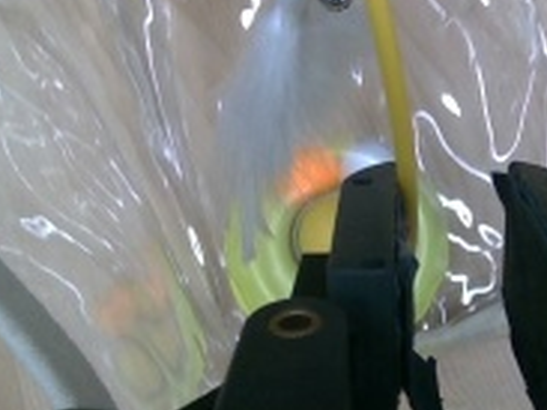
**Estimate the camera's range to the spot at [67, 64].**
30.9cm.

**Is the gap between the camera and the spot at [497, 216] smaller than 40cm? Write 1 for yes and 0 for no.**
1

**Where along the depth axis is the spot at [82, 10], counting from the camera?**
31.0cm.

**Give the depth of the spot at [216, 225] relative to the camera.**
30.3cm.

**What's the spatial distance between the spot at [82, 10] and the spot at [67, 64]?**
2.6cm.

